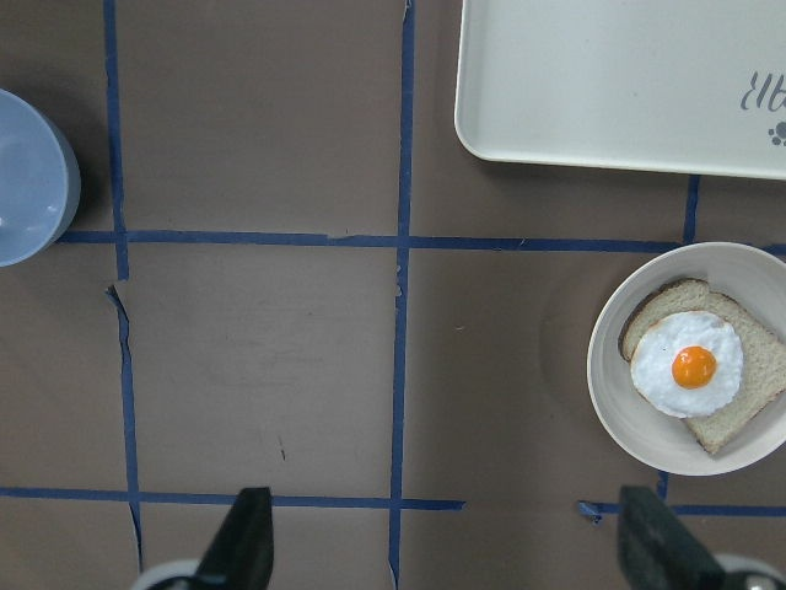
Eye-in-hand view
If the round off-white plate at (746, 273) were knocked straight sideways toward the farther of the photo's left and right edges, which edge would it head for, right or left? left
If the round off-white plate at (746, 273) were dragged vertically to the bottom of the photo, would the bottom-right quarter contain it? yes
